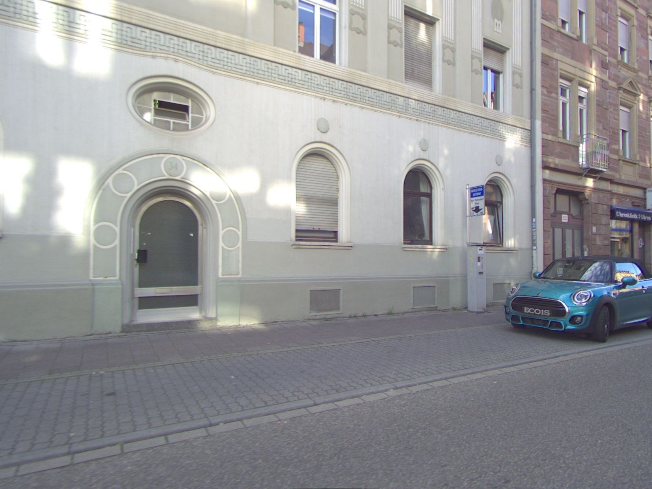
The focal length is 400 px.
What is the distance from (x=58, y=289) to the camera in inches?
252

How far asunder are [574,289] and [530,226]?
5980 millimetres

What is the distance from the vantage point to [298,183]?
8.87m

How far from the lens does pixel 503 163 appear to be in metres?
11.8

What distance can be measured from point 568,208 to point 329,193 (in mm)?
9837

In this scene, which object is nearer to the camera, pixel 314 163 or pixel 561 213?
pixel 314 163

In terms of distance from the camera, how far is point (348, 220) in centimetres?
915

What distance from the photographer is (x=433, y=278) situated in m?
10.3

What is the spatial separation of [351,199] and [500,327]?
13.2 feet

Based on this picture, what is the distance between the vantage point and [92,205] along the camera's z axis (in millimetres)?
6683

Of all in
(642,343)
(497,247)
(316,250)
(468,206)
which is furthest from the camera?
(497,247)

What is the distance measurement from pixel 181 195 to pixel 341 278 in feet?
12.1

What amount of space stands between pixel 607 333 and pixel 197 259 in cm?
771

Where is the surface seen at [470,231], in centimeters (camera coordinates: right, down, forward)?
(400, -35, 1102)

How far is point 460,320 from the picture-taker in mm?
8540

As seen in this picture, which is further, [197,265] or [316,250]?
[316,250]

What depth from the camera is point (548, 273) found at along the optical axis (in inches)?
279

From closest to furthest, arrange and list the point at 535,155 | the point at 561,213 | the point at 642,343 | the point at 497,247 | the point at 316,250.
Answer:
the point at 642,343 < the point at 316,250 < the point at 497,247 < the point at 535,155 < the point at 561,213

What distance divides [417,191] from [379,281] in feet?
9.06

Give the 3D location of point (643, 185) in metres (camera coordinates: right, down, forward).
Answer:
(12.76, -2.27, 15.84)

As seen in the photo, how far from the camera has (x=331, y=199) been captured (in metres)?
9.21

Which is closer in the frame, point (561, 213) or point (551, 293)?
point (551, 293)

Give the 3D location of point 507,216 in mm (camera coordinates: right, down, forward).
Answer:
(5483, -812, 12010)
